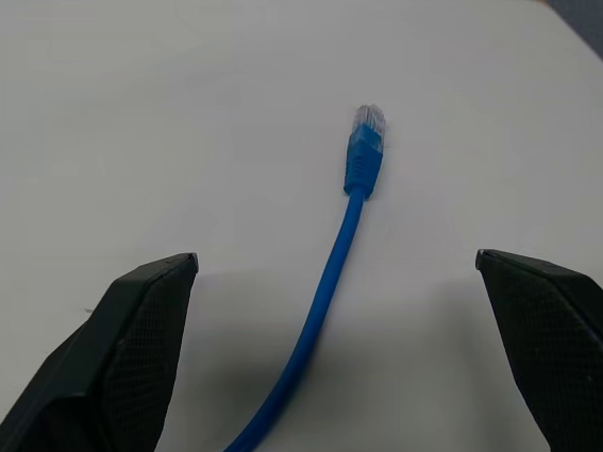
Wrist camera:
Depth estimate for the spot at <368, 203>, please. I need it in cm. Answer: Somewhere near 15.0 cm.
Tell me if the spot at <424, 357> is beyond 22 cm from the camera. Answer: nope
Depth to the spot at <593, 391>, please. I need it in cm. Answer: The spot at <593, 391> sits about 6.3 cm away.
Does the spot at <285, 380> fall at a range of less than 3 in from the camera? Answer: nope
